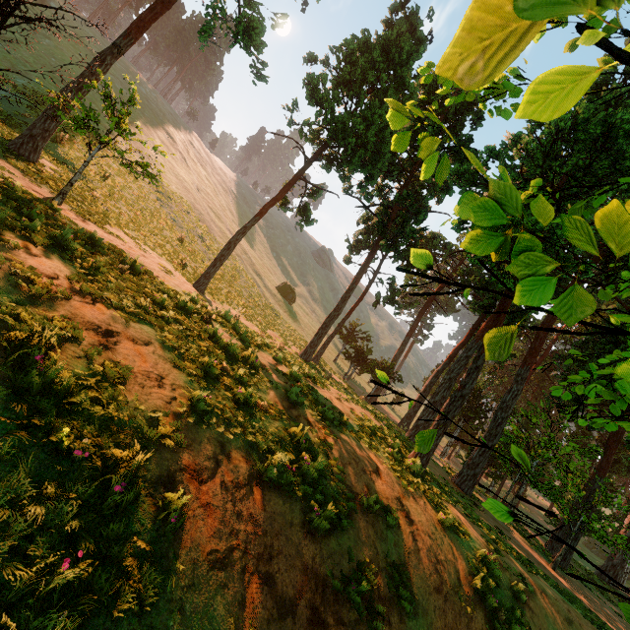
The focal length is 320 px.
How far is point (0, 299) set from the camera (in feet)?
15.9

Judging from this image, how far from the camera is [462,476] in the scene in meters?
20.2

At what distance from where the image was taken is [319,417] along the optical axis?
1001 centimetres

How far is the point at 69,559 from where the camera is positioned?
3121 mm

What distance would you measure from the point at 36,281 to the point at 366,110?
19.5m

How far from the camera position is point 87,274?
7574 mm

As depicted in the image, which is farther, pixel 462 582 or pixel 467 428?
pixel 467 428

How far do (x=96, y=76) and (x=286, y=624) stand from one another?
2199 cm

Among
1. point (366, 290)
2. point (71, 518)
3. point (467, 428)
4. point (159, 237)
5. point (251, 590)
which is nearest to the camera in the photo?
point (71, 518)

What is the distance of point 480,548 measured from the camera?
9.77 metres

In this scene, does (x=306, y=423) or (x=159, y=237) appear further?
(x=159, y=237)

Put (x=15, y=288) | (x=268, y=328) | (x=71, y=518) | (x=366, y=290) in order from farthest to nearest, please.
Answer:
(x=366, y=290)
(x=268, y=328)
(x=15, y=288)
(x=71, y=518)

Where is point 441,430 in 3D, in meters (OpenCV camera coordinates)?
(5.48, 5.01, 13.65)

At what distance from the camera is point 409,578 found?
7070 mm

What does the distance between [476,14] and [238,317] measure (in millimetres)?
18357

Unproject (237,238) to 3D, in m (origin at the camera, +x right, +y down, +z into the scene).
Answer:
(-4.97, -4.90, 20.25)

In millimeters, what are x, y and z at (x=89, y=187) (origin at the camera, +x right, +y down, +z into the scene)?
(-14389, -8119, 20062)

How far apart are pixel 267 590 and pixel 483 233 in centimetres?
592

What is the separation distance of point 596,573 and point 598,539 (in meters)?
16.2

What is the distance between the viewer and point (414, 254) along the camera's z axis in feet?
6.55

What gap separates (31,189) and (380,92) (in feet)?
62.7

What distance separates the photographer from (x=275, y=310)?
40.2 metres

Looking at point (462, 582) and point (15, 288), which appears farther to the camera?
point (462, 582)
